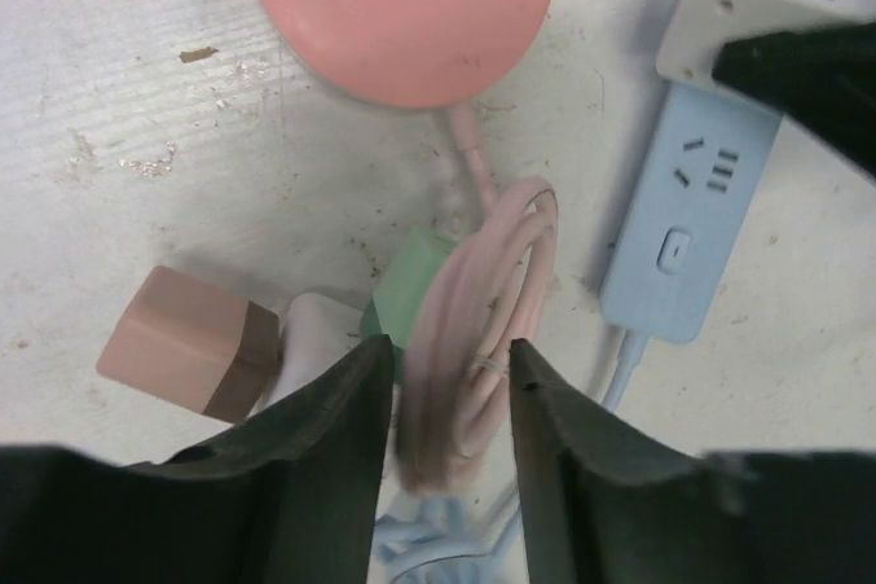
Of the two upright gridlines in a rule-of-thirds overlay, which one, right or left, is closer to the white adapter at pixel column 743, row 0? right
If the image centre were the origin and the x-axis pointed left, would the brown plug's x value be positive or negative? positive
Once the photo is flipped top to bottom, which side of the frame holds the white adapter, right or left? right
After turning the picture upside down, would the brown plug end up nearer the top edge than the white adapter? yes
To find the brown plug in a copy of this photo flipped top-to-bottom, should you look on the left or right? left
